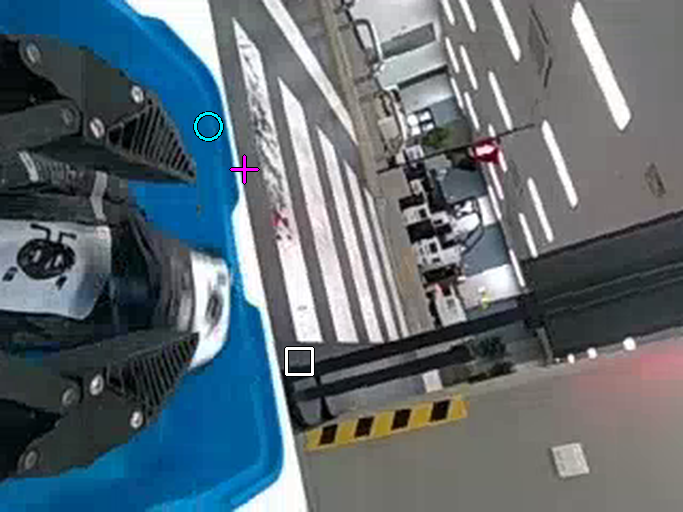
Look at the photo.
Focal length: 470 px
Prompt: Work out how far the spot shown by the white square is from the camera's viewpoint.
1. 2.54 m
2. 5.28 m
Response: 1

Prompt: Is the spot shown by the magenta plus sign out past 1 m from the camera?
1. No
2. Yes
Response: 2

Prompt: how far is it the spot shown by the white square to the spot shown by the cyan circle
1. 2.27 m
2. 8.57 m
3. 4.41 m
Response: 1

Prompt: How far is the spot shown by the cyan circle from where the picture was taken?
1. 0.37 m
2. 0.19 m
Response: 1

